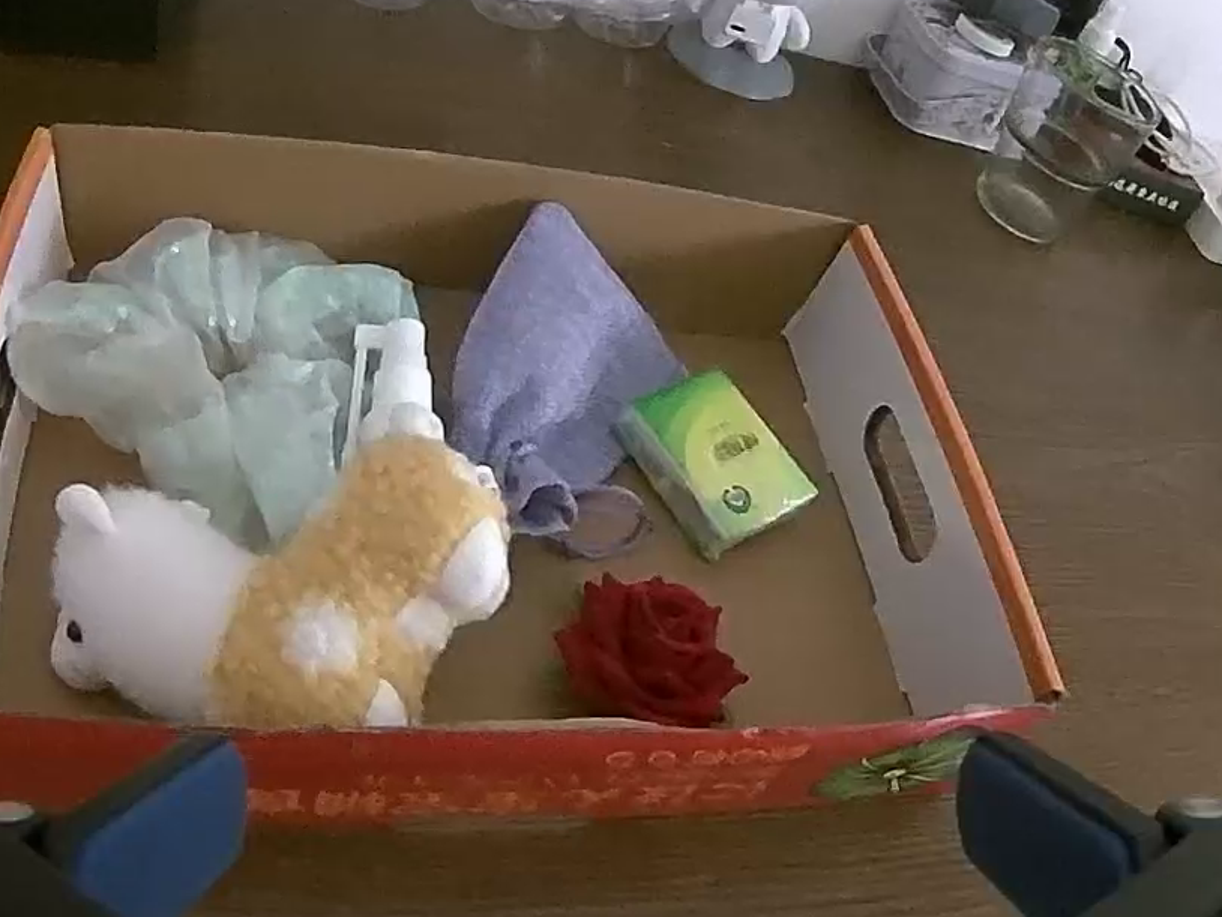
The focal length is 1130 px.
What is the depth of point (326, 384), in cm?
36.2
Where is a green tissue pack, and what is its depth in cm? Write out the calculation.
Pixel: (721, 458)
Opposite edges: (661, 390), (765, 530)
Apparent size = √((765 - 661)² + (530 - 390)²) = 174 px
Real size ≈ 6.7 cm
Distance from the camera = focal length · real size / apparent size = 1130 · 6.7 / 174 = 43.5 cm
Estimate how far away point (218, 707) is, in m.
0.28
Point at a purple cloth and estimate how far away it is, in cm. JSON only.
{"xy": [560, 347], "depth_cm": 39.4}
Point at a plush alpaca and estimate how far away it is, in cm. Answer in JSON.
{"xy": [300, 586], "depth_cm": 28.9}
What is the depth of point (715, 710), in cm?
34.9
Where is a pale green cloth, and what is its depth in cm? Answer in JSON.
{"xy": [210, 347], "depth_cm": 36.0}
